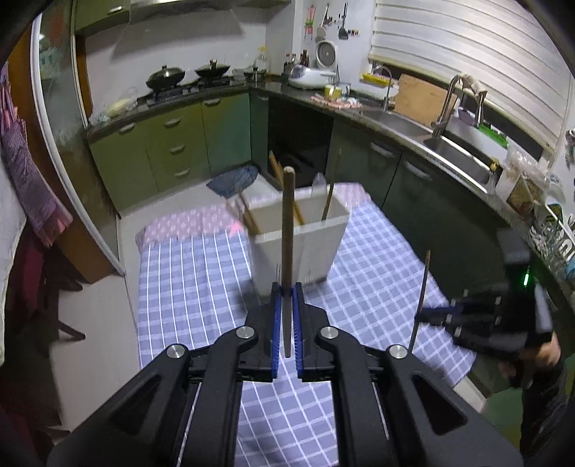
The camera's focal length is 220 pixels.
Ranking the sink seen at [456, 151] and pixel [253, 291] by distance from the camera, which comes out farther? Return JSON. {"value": "sink seen at [456, 151]"}
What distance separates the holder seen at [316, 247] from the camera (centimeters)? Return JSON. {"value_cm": 31.7}
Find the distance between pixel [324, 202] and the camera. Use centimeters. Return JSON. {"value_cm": 33.6}
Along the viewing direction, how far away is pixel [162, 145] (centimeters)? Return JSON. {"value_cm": 136.8}
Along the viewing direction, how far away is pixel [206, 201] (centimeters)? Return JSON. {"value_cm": 170.3}
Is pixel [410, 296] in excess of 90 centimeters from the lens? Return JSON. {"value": false}
